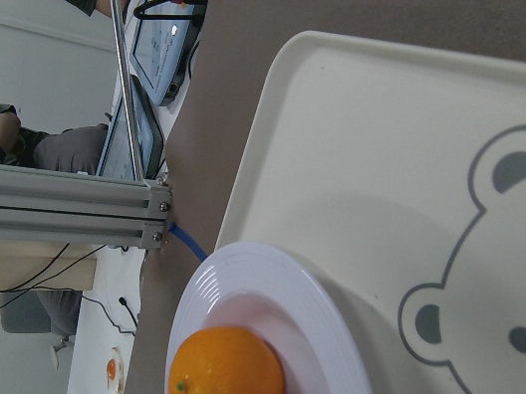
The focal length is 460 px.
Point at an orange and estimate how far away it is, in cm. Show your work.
Pixel: (225, 384)
Edges: (167, 387), (284, 387)
Apparent size = 284 - 167 = 117 px
Real size: about 6.5 cm
Distance = focal length * real size / apparent size = 460 * 6.5 / 117 = 25.6 cm
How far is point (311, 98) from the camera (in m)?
0.275
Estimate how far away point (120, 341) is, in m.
0.891
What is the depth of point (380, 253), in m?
0.222
